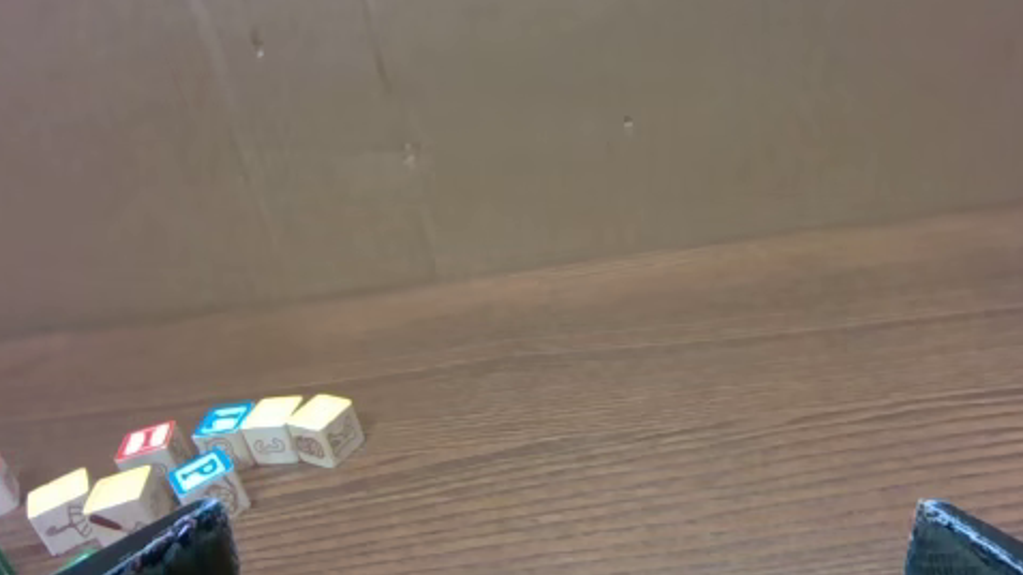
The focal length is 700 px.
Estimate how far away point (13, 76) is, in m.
0.588
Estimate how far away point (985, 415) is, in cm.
37.3
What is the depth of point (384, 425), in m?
0.457
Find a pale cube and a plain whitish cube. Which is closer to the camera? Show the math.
Pale cube: pixel (264, 423), depth ≈ 42.1 cm
Plain whitish cube: pixel (202, 479), depth ≈ 38.3 cm
Compare the depths: 38.3 < 42.1
Closer to the camera: plain whitish cube
